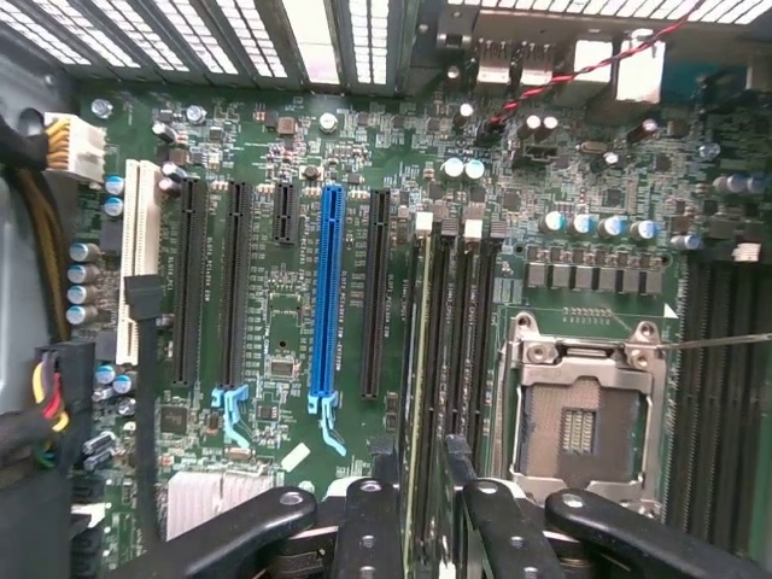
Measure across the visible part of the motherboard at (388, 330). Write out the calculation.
Physical size: about 27.0 cm
Endpoints: (74, 324), (679, 337)
Size in the image = sqrt((679 - 74)^2 + (337 - 324)^2) = 605 px
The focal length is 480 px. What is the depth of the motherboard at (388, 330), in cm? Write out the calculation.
Distance from the camera = focal length * physical size / size in the image = 480 * 27.0 / 605 = 21.4 cm
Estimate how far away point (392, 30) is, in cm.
15.5
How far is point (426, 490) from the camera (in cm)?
21.3
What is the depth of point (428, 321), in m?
0.212
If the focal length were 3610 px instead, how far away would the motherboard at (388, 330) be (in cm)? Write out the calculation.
Distance from the camera = focal length * physical size / size in the image = 3610 * 27.0 / 605 = 161.1 cm
